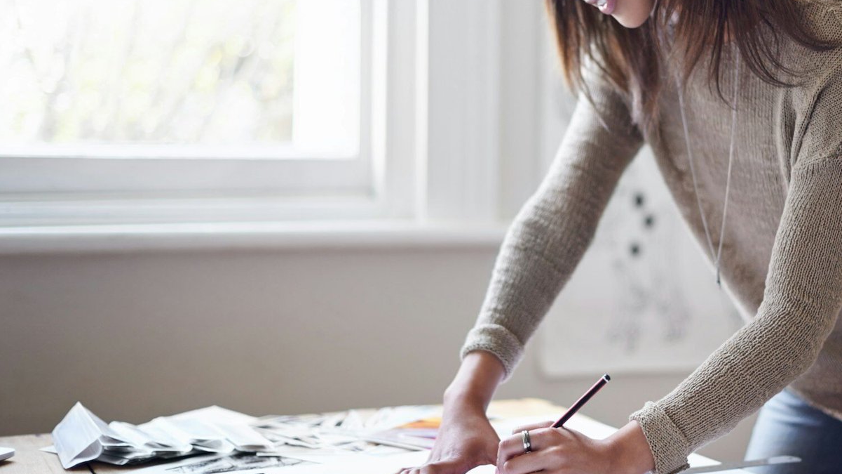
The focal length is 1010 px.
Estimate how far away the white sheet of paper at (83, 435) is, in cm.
115.7
